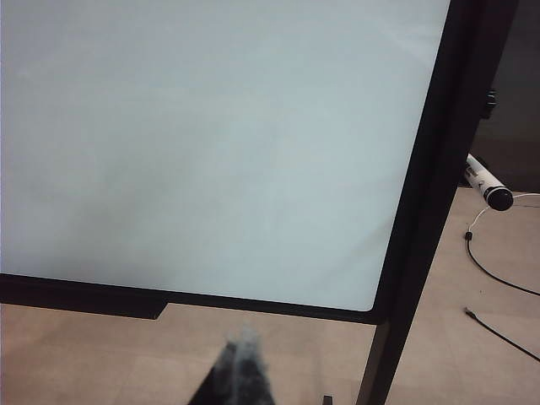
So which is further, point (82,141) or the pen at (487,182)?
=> point (82,141)
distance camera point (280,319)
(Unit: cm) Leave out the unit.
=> 122.2
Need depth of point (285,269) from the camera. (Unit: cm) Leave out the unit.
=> 36.5
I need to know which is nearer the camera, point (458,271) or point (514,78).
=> point (458,271)
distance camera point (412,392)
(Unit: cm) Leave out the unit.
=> 103.1
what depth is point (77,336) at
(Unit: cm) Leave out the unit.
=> 111.2
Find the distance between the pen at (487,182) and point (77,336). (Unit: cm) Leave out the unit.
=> 118.2
